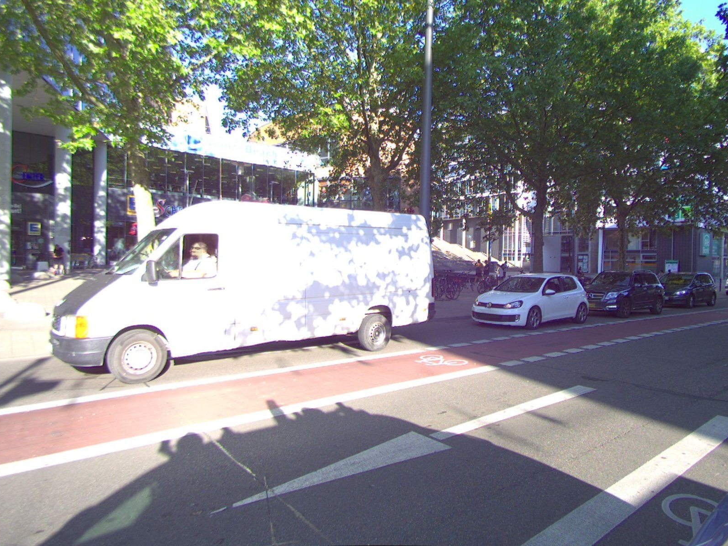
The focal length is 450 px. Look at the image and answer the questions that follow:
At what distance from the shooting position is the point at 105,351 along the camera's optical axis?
615 centimetres

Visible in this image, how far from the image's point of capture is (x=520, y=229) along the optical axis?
232 ft

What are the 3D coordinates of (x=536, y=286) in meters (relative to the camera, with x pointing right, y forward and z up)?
(5.18, 13.35, -0.38)

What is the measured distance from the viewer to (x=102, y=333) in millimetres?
5772

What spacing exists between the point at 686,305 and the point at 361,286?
18641mm

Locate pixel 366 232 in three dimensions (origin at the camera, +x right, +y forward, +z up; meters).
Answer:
(0.06, 8.37, 0.72)

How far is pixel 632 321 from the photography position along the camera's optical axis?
13.1 meters

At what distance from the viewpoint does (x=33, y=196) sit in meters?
29.3

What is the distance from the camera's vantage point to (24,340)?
8434 mm

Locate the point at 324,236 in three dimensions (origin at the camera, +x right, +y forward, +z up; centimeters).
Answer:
(-67, 777, 61)

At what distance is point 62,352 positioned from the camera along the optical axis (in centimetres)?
577

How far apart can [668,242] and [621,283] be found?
46.2m

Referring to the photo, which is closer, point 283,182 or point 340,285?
point 340,285

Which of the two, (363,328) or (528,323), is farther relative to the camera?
(528,323)

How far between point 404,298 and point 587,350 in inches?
141

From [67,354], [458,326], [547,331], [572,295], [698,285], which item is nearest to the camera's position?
[67,354]

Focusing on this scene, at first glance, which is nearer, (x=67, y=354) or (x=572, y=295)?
(x=67, y=354)

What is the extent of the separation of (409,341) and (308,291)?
2.79m

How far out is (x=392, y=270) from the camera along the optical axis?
28.3 ft

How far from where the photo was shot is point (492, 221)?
32448mm

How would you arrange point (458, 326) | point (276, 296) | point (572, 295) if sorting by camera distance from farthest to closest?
point (572, 295) → point (458, 326) → point (276, 296)

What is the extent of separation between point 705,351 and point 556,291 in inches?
166

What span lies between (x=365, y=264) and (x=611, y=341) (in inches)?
220
